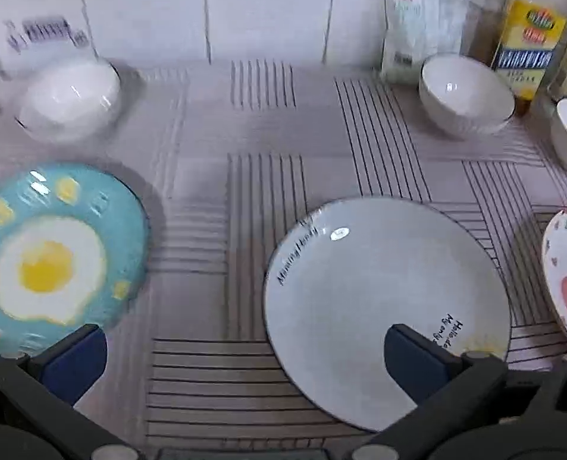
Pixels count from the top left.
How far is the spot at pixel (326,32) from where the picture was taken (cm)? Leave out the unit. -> 51.4
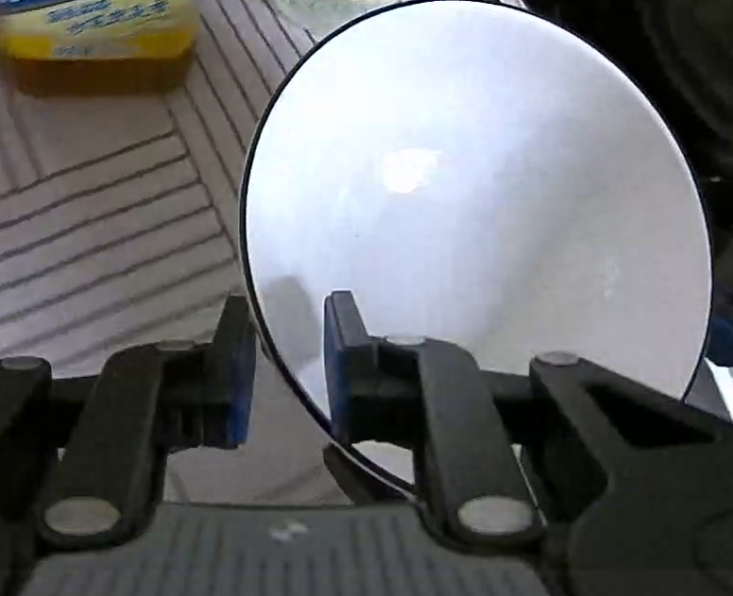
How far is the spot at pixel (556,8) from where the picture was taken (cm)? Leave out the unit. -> 37.8
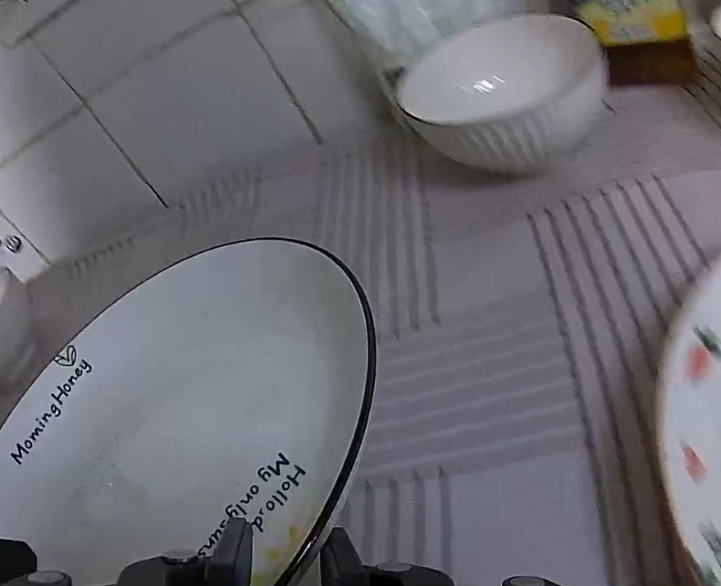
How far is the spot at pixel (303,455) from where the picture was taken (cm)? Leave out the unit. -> 16.7
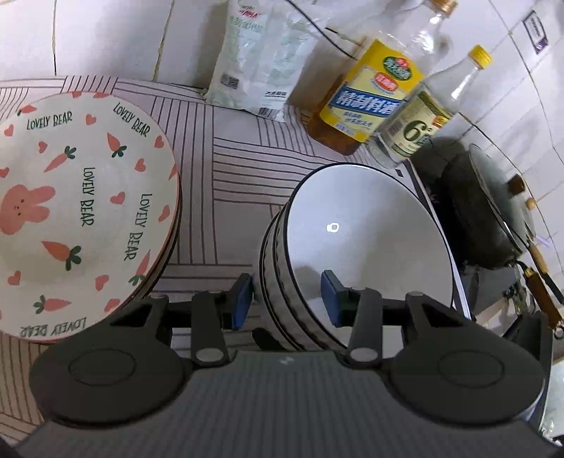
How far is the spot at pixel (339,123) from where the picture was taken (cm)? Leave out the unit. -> 31.0
